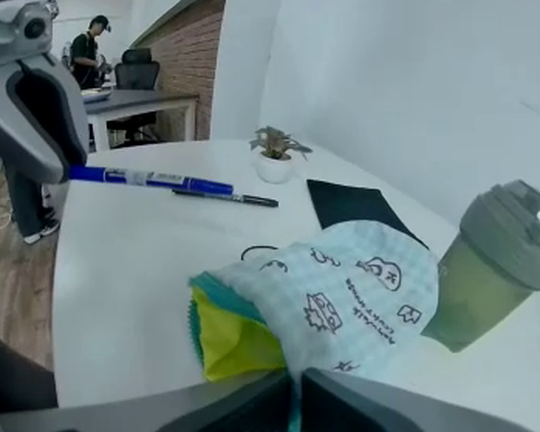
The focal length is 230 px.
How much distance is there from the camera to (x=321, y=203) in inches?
13.99

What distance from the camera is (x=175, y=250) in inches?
9.22

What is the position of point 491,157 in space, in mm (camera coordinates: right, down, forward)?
(444, -141, 357)

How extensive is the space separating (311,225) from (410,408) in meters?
0.260

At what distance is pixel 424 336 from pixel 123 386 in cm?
25.0

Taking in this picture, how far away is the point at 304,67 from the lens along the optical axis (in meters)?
0.655

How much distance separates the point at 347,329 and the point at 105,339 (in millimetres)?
172

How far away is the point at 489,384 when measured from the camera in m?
0.121

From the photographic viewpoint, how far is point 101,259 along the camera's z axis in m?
0.209

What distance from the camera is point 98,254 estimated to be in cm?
21.4

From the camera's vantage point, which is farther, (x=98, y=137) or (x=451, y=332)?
(x=98, y=137)

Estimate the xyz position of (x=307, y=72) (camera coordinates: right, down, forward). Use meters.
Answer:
(0.102, -0.442, 0.667)

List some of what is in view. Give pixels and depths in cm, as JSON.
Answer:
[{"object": "pencil pouch", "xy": [341, 287], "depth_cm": 14.0}]

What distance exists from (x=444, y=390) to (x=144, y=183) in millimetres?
279

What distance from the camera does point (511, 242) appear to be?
0.103 m

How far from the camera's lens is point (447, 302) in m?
0.151

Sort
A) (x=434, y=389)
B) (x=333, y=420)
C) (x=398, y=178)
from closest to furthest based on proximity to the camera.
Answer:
(x=333, y=420) < (x=434, y=389) < (x=398, y=178)

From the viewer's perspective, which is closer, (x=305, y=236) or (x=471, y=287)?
(x=471, y=287)
